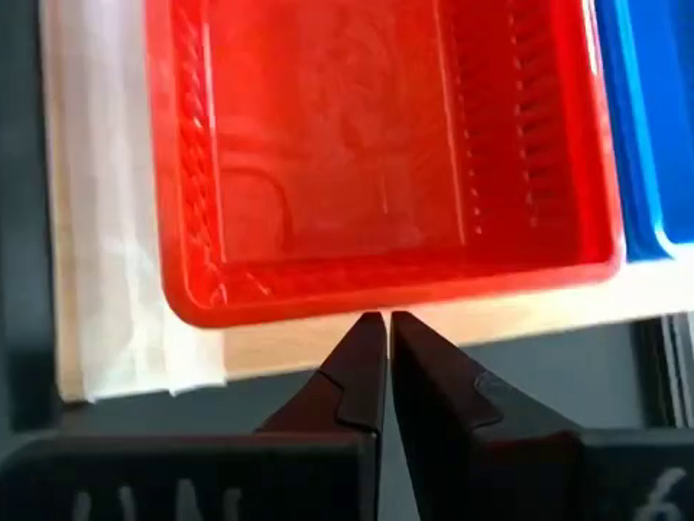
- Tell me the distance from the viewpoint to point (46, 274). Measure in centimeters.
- 14.3 centimeters
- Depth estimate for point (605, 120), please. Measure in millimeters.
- 126 millimeters
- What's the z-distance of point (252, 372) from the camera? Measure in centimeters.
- 16.0 centimeters
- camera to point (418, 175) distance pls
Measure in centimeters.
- 17.2 centimeters
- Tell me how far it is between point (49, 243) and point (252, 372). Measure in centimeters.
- 7.5 centimeters
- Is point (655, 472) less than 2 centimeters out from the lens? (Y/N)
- N
